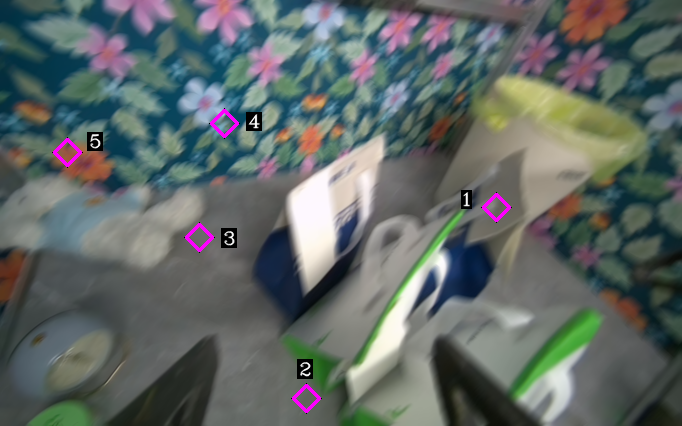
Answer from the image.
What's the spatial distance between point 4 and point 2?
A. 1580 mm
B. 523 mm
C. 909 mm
B
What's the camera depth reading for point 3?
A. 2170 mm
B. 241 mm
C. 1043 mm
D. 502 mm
D
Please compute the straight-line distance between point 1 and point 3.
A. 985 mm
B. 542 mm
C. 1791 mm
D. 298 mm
B
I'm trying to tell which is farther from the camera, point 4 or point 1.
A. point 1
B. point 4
B
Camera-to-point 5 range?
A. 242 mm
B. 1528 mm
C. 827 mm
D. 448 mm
D
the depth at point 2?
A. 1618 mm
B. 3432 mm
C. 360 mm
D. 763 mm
C
